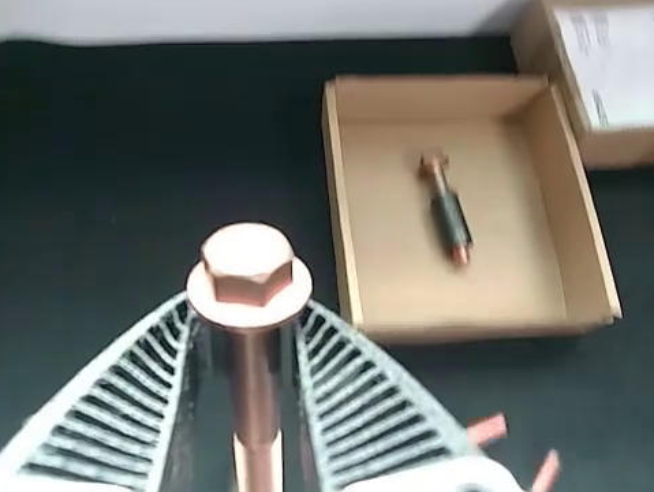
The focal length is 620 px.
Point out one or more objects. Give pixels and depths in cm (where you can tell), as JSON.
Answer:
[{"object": "cardboard box", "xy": [348, 220], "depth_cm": 36.1}, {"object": "bolt", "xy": [247, 427]}]

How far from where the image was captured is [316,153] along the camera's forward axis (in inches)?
15.93

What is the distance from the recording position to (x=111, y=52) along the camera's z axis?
403 mm

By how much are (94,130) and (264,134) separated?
0.348 feet

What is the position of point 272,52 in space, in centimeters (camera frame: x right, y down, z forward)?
(-3.8, -13.6, 42.8)

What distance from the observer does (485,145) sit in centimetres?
42.2

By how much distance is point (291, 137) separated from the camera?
405 mm

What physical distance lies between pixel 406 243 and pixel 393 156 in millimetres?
61

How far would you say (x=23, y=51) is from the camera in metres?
0.391

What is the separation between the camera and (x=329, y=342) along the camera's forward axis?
4.25 inches

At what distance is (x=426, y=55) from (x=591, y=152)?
13.3 cm

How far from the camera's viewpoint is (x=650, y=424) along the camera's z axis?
1.242 ft

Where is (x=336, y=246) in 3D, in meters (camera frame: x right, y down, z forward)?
(0.006, 0.000, 0.374)

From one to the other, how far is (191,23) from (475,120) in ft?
0.681

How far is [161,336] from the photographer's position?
0.350 ft
